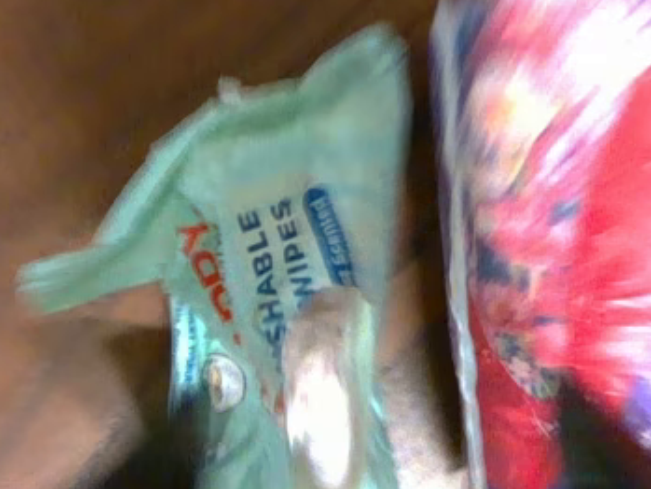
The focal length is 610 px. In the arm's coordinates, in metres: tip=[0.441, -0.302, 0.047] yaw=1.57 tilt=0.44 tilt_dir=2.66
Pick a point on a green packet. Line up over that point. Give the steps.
Green packet: at (249, 221)
Going straight down, the gripper lands at: (315, 341)
Error right in the picture ~ -0.016 m
Error up in the picture ~ 0.030 m
Picture right, in the arm's axes = (cos(yaw), sin(yaw)) = (cos(1.57), sin(1.57)) = (0.001, 1.000)
Picture up, in the arm's axes = (-sin(yaw), cos(yaw)) = (-1.000, 0.001)
Move = error right * picture right + error up * picture up = -0.016 * (0.001, 1.000) + 0.030 * (-1.000, 0.001) = (-0.030, -0.016) m
Target = tip + move = (0.441, -0.302) + (-0.030, -0.016) = (0.411, -0.318) m
Distance to move = sqrt((-0.030)**2 + (-0.016)**2) = 0.034 m
Lined up before the move (within 0.02 m)? 0.034 >= 0.02, so no
